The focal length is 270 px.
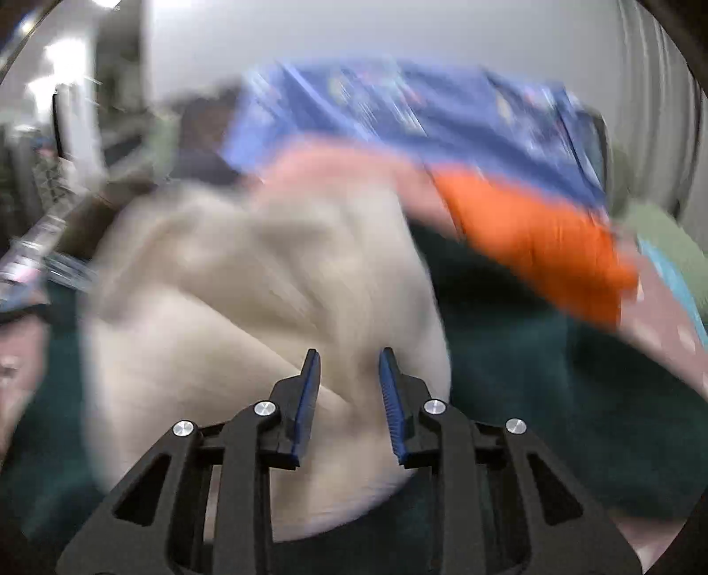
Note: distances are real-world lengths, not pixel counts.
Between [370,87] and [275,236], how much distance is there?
912 mm

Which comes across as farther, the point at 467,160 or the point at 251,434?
the point at 467,160

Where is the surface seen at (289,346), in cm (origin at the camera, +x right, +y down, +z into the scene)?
(-3.2, 3.1, 13.5)

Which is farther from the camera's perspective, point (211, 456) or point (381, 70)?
point (381, 70)

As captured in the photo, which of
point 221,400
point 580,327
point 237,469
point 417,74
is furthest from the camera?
point 417,74

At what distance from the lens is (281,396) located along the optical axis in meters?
0.09

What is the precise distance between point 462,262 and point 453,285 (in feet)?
0.06

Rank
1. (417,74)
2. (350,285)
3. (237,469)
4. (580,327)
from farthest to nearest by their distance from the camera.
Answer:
(417,74)
(580,327)
(350,285)
(237,469)

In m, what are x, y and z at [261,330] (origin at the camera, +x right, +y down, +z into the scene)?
(-0.049, 0.024, 0.142)

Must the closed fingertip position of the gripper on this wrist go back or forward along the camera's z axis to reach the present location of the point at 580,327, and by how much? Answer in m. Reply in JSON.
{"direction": "forward", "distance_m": 0.037}

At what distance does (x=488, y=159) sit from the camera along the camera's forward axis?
75.4 centimetres

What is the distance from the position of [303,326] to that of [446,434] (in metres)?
0.10

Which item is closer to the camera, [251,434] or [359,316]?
[251,434]

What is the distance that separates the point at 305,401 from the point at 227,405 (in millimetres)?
48

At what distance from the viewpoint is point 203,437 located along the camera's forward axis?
65 mm

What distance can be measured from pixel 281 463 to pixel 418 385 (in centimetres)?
5.6

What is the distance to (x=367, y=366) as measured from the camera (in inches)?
4.84

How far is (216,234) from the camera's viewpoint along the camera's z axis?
0.563ft

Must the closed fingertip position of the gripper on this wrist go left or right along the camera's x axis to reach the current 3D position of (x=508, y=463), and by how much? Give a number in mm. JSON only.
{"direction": "right", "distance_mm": 41}

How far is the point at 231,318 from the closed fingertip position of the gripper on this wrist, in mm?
74

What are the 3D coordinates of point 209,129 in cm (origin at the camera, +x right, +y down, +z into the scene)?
(-63.2, -69.9, 92.8)

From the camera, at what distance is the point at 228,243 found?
0.17 metres

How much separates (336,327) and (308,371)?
0.120 feet

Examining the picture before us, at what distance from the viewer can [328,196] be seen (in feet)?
0.66

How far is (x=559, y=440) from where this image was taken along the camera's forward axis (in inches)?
4.60

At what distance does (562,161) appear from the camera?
2.202ft

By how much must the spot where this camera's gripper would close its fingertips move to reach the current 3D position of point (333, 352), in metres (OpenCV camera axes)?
(-0.010, -0.004, 0.003)
